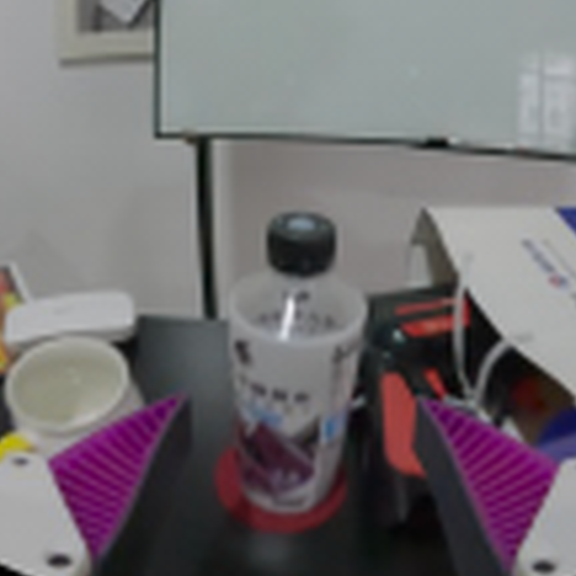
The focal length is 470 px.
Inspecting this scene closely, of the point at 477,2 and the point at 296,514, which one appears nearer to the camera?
the point at 296,514

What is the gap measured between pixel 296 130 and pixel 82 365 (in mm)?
467

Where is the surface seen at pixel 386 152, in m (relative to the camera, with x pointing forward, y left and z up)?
(1.084, -0.240, 0.328)

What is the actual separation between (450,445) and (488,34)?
0.658 m

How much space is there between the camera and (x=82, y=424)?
23.2cm

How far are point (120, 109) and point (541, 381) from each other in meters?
1.054

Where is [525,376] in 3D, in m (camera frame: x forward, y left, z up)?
(0.336, -0.188, -0.076)

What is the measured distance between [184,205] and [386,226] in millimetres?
526

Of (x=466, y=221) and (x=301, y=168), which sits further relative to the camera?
(x=301, y=168)

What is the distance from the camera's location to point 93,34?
0.905 metres

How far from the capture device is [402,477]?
0.830 ft

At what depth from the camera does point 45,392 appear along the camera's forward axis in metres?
0.272

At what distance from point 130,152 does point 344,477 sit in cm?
99.8

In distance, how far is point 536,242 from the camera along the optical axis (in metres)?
0.420

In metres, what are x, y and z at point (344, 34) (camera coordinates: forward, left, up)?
(0.574, -0.076, 0.347)

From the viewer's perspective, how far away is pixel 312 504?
277 mm

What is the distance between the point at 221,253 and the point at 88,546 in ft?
3.804

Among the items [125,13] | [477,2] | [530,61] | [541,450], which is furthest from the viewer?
[125,13]

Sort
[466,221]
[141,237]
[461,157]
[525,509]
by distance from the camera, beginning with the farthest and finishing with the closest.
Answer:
[141,237]
[461,157]
[466,221]
[525,509]

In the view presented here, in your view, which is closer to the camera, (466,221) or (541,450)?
(541,450)

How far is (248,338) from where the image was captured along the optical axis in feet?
0.669

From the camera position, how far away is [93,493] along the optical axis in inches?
3.89

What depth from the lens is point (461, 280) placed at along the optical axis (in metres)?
0.372
